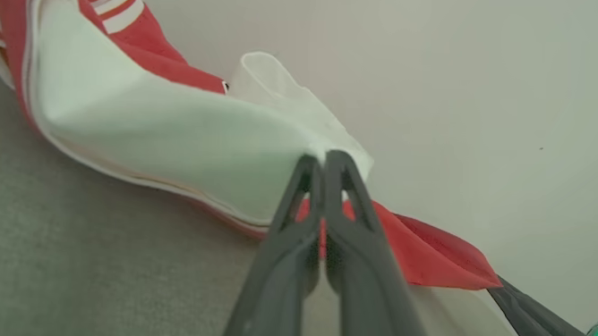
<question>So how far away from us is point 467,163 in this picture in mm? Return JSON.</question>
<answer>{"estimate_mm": 632}</answer>
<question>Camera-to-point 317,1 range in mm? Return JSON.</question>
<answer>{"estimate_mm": 433}</answer>
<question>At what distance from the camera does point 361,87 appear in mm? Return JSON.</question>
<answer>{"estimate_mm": 509}</answer>
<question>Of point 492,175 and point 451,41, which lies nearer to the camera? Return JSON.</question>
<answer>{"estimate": "point 451,41"}</answer>
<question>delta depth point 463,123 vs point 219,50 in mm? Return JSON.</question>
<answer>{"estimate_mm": 138}</answer>
